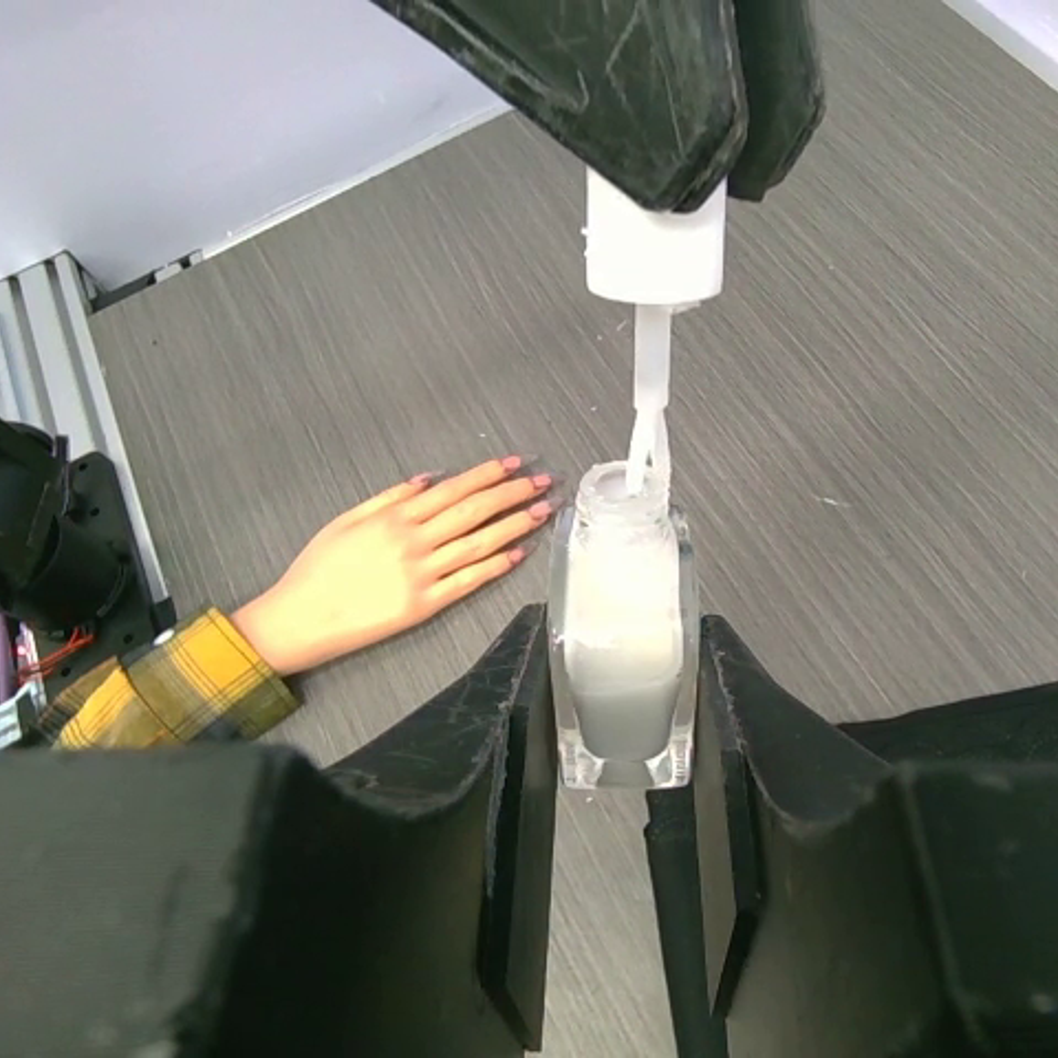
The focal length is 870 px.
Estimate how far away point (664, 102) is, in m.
0.08
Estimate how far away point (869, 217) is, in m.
0.59
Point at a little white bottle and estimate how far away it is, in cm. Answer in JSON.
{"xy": [622, 605], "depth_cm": 11.5}
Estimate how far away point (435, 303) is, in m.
0.61
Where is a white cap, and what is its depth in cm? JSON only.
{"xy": [646, 258], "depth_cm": 9.7}
